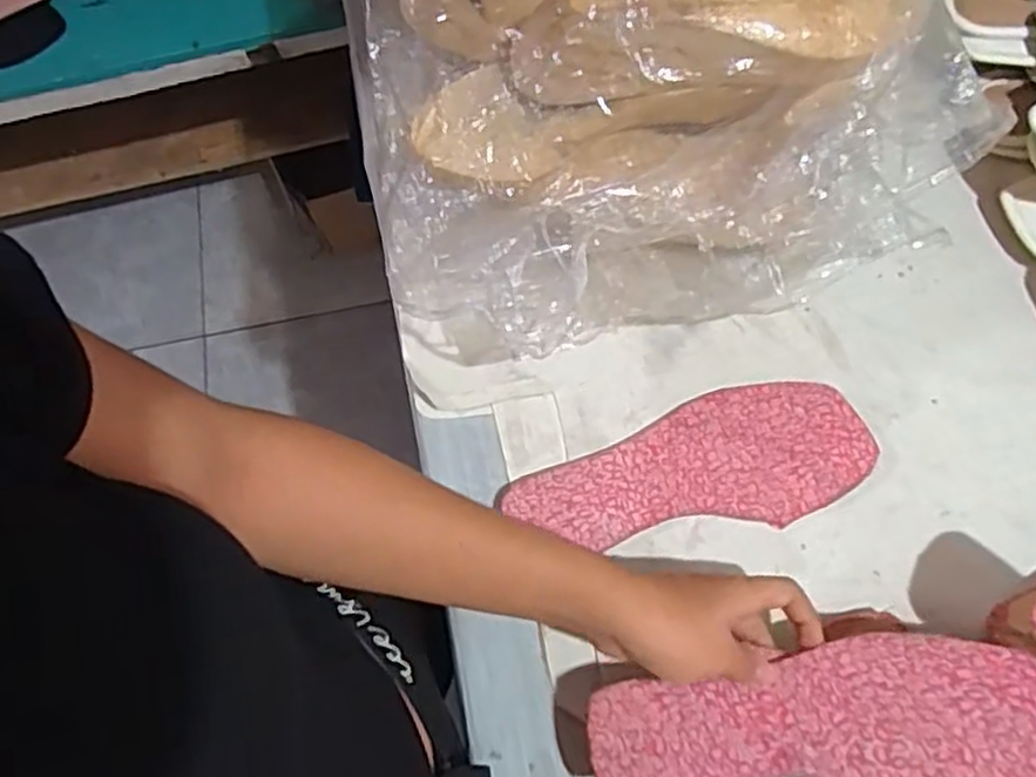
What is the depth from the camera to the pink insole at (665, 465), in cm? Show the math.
Edge pixels: (498, 496), (878, 446)
Real size parallel to the image plane ~ 24.9 cm
Size in the image = sqrt((878 - 498)**2 + (496 - 446)**2) = 383 px
Focal length ~ 810 px
Depth = focal length * real size / size in the image = 810 * 24.9 / 383 = 52.7 cm
